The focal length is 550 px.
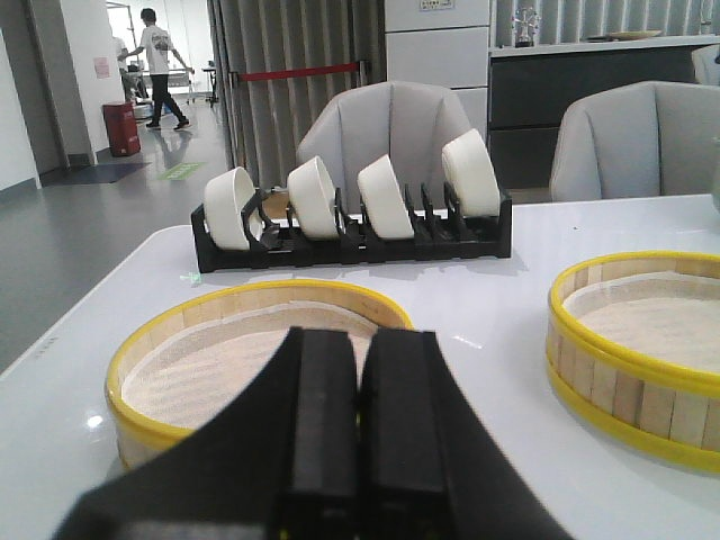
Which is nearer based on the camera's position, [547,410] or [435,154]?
[547,410]

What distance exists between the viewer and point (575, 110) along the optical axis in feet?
3.568

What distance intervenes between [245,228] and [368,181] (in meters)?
0.168

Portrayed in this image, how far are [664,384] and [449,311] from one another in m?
0.252

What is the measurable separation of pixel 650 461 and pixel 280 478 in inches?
14.43

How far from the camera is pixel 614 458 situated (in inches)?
14.32

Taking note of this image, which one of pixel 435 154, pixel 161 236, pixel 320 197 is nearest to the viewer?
pixel 320 197

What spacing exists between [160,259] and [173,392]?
0.386m

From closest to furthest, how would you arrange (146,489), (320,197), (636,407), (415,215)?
(146,489), (636,407), (320,197), (415,215)

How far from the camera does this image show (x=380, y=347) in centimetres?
10.6

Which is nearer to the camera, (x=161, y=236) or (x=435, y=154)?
(x=161, y=236)

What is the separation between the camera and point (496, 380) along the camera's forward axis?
1.484 feet

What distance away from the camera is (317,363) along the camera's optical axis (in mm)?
100

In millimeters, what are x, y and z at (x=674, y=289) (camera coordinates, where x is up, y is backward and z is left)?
(-41, -514, -289)

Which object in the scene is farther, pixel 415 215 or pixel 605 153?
pixel 605 153

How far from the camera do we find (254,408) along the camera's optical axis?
0.084 metres

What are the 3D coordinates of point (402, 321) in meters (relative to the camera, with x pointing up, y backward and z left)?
(-0.059, -0.427, -0.032)

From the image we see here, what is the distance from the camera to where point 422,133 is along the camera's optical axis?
1.523 meters

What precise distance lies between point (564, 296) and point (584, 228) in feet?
1.162

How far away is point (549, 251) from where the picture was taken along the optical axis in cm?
72.2

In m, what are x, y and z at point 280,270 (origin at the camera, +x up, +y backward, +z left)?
(-0.033, -0.706, 0.103)

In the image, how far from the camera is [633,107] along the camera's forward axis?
3.550 feet

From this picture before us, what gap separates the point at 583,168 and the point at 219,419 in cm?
104.1
